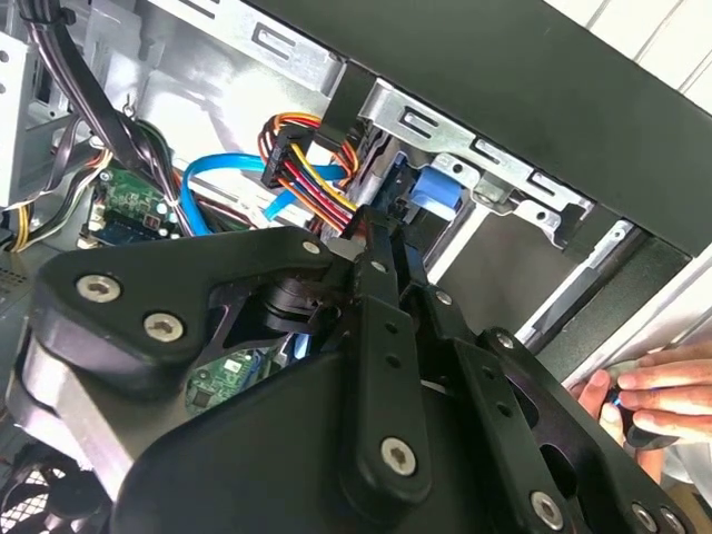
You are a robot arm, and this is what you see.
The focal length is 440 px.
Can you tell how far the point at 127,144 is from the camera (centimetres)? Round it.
about 19 centimetres
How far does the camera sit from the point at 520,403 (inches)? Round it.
about 4 inches
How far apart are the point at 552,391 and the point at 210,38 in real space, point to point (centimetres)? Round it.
about 28 centimetres
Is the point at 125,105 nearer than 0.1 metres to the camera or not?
nope
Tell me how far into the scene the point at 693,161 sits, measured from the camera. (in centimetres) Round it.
about 13 centimetres
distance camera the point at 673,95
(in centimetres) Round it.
about 12 centimetres
